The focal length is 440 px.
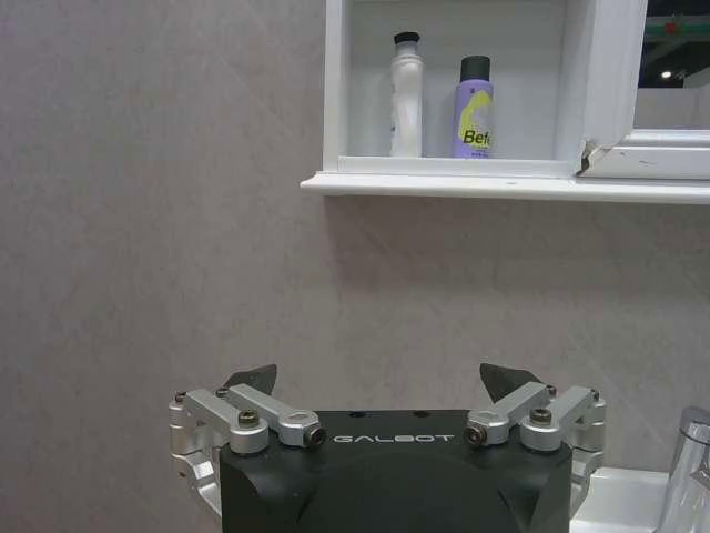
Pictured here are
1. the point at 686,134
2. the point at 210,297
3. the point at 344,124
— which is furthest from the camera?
the point at 210,297

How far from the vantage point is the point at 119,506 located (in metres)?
0.722

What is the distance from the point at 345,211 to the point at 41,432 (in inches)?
24.57

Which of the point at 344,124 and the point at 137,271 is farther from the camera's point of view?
the point at 137,271

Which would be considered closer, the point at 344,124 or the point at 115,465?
the point at 344,124

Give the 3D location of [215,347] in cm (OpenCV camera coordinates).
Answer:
(-20.9, 11.2, 65.4)

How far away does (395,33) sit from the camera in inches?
22.24

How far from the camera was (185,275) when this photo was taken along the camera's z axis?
0.644 metres

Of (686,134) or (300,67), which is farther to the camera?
(300,67)

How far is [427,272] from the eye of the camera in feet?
1.945

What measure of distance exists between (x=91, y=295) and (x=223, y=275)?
0.219m

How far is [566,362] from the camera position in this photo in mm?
584

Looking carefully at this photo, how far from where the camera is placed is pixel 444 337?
0.602m

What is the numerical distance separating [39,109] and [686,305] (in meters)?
0.933

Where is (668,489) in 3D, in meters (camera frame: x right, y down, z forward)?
(0.383, 0.266, 0.530)

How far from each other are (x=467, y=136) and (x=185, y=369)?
0.520 m

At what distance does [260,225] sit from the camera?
0.618 meters

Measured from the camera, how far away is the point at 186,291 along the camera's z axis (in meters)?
0.648

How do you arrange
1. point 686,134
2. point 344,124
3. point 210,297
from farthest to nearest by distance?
point 210,297 > point 344,124 > point 686,134

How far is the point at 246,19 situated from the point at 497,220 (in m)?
0.428

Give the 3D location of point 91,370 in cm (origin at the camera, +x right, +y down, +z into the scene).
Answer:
(-41.8, 15.6, 68.8)

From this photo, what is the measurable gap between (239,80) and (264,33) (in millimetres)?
69

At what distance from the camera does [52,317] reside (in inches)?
26.91
